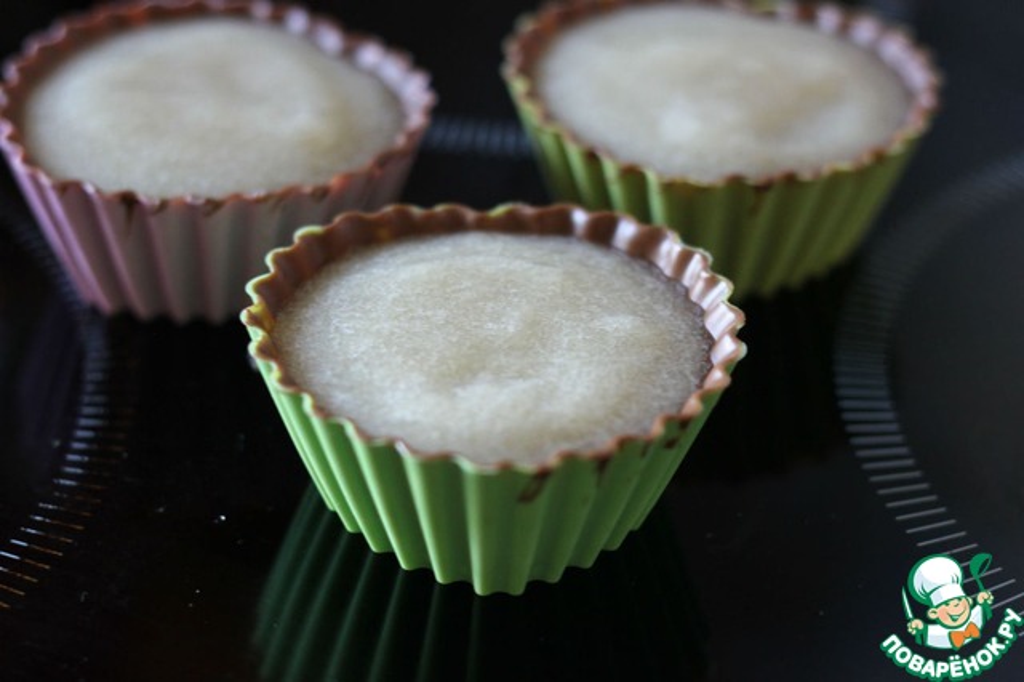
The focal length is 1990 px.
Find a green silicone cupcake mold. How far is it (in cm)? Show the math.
Pixel: (458, 489)
Edge pixels: (280, 412), (693, 431)
Apparent span = sqrt((693 - 280)**2 + (431 - 412)**2) = 413 px
Physical span ~ 5.5 cm
Distance from the camera = focal length * physical span / apparent span = 1990 * 5.5 / 413 = 26.5 cm
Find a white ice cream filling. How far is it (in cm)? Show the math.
Pixel: (496, 345)
Edge pixels: (272, 335), (708, 351)
Apparent span = sqrt((708 - 272)**2 + (351 - 335)**2) = 436 px
Physical span ~ 6.0 cm
Distance from the camera = focal length * physical span / apparent span = 1990 * 6.0 / 436 = 27.4 cm
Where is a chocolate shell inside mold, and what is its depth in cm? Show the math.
Pixel: (501, 220)
Edge pixels: (252, 282), (741, 316)
Apparent span = sqrt((741 - 252)**2 + (316 - 282)**2) = 490 px
Physical span ~ 7.3 cm
Distance from the camera = focal length * physical span / apparent span = 1990 * 7.3 / 490 = 29.6 cm
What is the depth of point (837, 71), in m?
0.35
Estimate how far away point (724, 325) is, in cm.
27.8
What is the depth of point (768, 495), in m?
0.30
